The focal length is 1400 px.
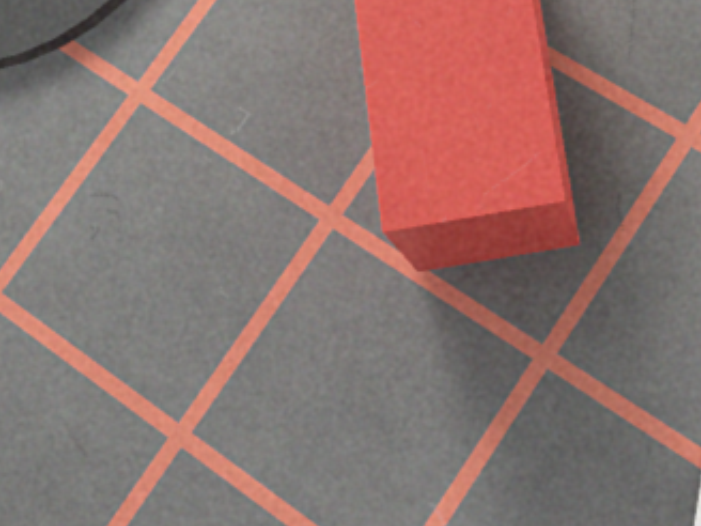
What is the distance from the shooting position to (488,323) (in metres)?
0.235

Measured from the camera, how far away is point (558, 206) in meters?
0.210

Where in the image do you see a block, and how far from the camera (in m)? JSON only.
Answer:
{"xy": [458, 75], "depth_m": 0.216}

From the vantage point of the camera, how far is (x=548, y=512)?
22.6 centimetres

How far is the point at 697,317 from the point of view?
0.227m

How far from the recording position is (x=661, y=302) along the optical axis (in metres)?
0.229
